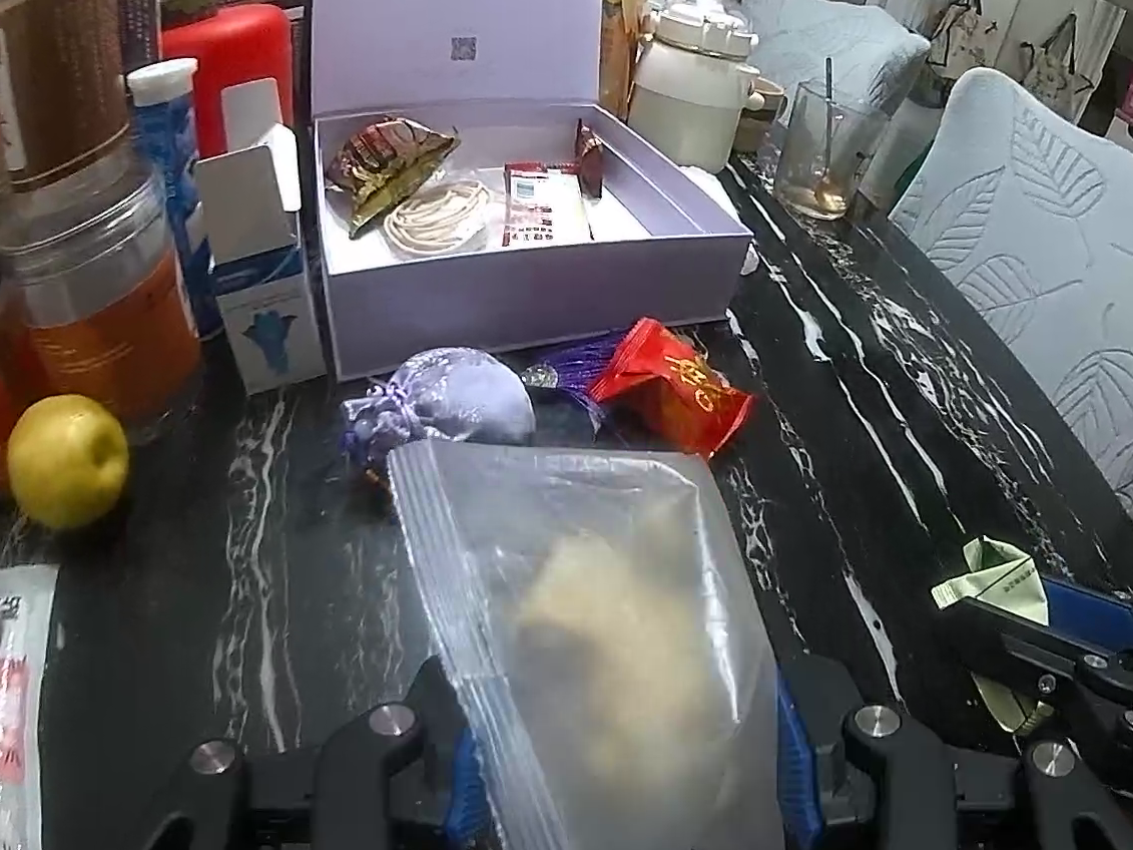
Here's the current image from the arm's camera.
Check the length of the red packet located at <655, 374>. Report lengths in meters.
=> Roughly 0.063 m
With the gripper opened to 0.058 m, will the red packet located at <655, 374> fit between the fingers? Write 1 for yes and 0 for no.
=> 1
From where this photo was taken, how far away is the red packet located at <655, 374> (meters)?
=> Roughly 0.258 m
